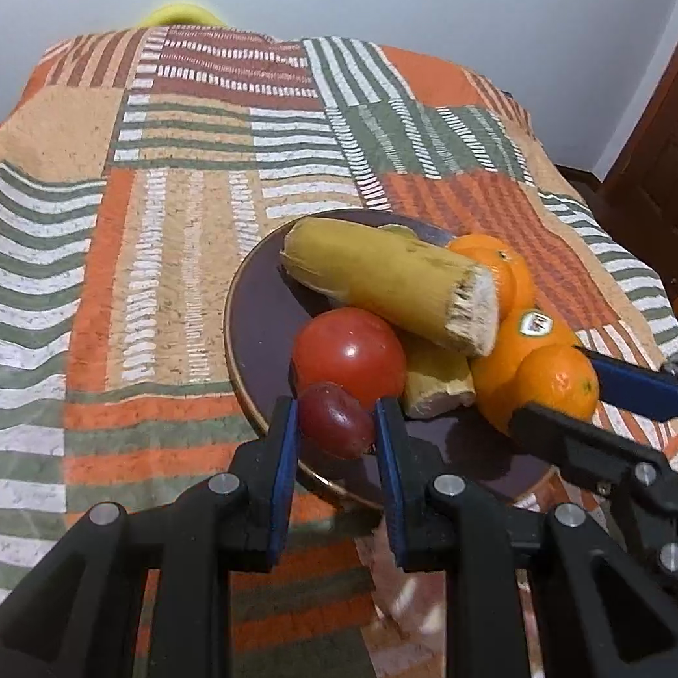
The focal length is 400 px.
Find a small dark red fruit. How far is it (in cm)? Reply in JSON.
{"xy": [333, 420], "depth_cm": 11.2}
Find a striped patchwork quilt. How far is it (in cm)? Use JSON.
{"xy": [22, 365], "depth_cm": 14.7}
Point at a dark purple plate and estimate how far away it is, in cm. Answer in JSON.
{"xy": [268, 306], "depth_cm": 19.0}
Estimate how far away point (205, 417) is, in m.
0.16
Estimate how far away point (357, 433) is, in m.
0.11
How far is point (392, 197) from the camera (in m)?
0.30
